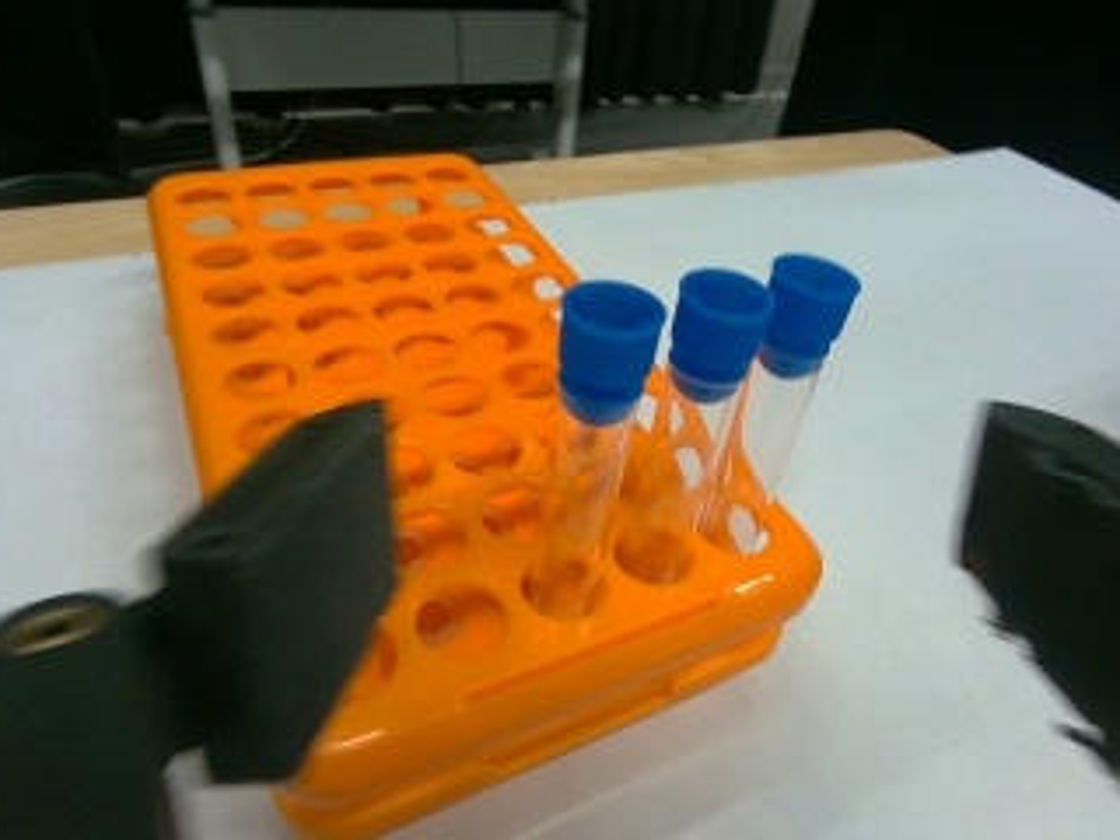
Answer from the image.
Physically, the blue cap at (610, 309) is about 2.3 cm in length.
